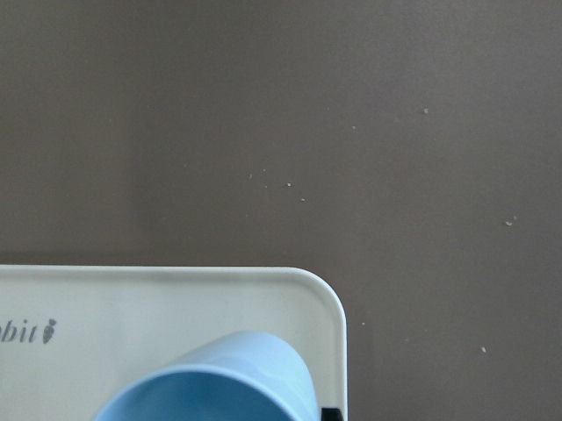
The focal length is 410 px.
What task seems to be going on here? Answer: Handling a cup over a tray
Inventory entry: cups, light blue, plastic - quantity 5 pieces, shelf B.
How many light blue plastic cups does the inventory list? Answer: The inventory lists 5 pieces.
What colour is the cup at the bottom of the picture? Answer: Light blue
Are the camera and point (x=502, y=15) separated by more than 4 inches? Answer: Yes.
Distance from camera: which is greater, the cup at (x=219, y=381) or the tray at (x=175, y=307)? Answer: tray
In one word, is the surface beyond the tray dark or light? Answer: Dark
